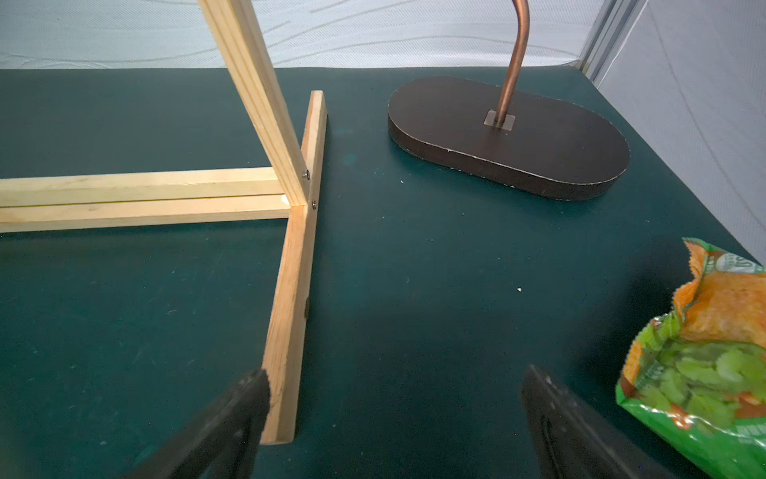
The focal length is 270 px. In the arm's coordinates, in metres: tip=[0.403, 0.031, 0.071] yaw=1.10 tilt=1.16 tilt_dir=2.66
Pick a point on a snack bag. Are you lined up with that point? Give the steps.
Snack bag: at (692, 381)
Going straight down, the gripper lands at: (387, 414)
Error right in the image ≈ 0.134 m
Error up in the image ≈ 0.009 m
Image right, in the arm's axes = (cos(yaw), sin(yaw)) = (cos(1.10), sin(1.10)) = (0.454, 0.891)
Image up, in the arm's axes = (-sin(yaw), cos(yaw)) = (-0.891, 0.454)
Move = error right × image right + error up × image up = 0.134 × (0.454, 0.891) + 0.009 × (-0.891, 0.454) = (0.053, 0.123) m
New position = tip + move = (0.403, 0.031) + (0.053, 0.123) = (0.456, 0.154) m
Length of the move = √(0.053² + 0.123²) = 0.134 m
Lined up (within 0.02 m)? 0.134 ≥ 0.02, so no
